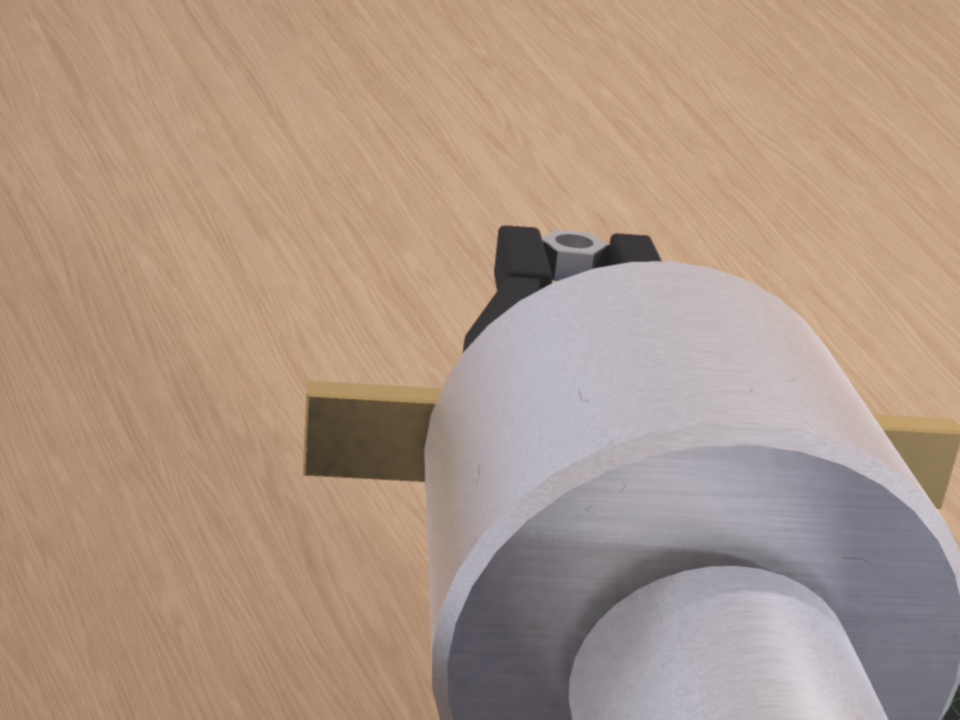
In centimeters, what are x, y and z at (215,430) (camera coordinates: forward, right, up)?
(181.5, -36.4, -9.7)

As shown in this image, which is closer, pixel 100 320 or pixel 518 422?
pixel 518 422

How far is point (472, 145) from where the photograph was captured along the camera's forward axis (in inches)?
87.40

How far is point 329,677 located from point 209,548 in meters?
0.240

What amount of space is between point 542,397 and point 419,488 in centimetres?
159.1

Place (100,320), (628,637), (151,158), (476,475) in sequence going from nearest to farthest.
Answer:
(628,637)
(476,475)
(100,320)
(151,158)

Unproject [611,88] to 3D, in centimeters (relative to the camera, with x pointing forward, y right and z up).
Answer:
(234.2, 23.4, 48.3)

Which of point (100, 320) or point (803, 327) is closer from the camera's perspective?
point (803, 327)

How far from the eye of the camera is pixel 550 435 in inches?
7.50

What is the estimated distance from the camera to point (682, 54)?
2.419 metres

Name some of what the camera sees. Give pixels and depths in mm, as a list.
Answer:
- nut [574,252]: 337 mm

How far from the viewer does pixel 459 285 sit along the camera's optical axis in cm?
201.8

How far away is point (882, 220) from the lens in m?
2.181

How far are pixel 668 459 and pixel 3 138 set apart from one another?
2155mm

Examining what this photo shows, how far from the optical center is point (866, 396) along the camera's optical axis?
194.2 centimetres

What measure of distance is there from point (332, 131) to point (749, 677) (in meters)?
2.115

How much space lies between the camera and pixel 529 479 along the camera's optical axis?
0.185m

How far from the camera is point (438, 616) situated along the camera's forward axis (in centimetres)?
19.2
